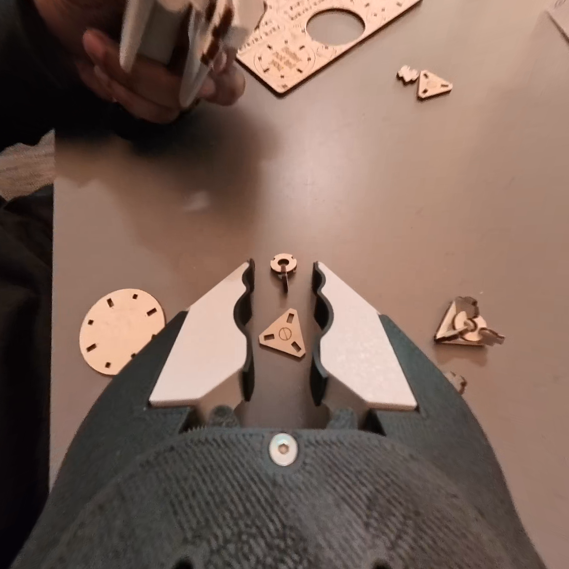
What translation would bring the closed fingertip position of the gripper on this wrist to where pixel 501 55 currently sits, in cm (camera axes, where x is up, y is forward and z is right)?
(18.3, 5.3, 18.7)

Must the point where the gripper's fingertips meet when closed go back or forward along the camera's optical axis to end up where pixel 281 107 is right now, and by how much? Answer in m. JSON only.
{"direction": "forward", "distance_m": 0.046}

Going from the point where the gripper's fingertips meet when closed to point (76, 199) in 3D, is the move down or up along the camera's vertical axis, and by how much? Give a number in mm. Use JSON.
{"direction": "up", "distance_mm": 50}

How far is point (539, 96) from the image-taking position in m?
0.193

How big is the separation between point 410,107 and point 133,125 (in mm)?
220

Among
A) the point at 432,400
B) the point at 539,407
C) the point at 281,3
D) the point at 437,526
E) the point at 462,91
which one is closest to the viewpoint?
the point at 437,526

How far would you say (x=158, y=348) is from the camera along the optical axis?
0.077 meters

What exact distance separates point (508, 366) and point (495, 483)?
0.127m

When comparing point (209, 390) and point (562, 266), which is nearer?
point (209, 390)

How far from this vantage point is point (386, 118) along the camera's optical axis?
0.192 metres

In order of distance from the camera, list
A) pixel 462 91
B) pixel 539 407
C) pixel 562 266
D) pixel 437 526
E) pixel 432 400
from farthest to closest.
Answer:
pixel 462 91 → pixel 562 266 → pixel 539 407 → pixel 432 400 → pixel 437 526

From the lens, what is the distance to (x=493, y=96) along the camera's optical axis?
0.194 metres

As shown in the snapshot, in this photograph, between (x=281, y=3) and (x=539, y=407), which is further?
(x=281, y=3)

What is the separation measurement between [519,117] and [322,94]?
15.6 centimetres

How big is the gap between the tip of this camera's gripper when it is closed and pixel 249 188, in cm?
6.8

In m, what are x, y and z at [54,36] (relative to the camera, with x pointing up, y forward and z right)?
(0.147, 0.141, -0.137)

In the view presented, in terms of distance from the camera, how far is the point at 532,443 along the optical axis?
12.9 centimetres

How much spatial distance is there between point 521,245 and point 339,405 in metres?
0.179

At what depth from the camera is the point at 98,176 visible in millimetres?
185

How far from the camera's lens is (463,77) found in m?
0.201

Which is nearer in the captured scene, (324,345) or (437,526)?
(437,526)

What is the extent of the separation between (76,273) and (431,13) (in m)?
0.376

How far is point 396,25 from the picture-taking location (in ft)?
0.723

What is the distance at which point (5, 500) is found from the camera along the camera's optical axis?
13.2 cm

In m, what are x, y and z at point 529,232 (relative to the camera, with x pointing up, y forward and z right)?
(0.035, 0.162, 0.166)

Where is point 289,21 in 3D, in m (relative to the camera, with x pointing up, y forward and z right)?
(0.244, 0.222, 0.005)

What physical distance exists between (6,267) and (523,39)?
0.454 metres
